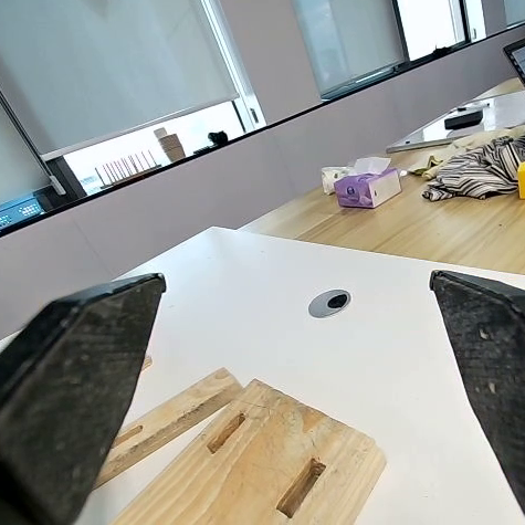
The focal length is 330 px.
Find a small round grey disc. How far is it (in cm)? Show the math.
Pixel: (334, 301)
Endpoints: (309, 313), (349, 293)
Size in the image = √((349 − 309)² + (313 − 293)²) = 45 px
True size ≈ 6.1 cm
Depth = focal length × true size ÷ size in the image = 330 × 6.1 ÷ 45 = 44.7 cm
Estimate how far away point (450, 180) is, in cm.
64.1
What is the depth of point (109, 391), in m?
0.072
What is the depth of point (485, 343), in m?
0.074
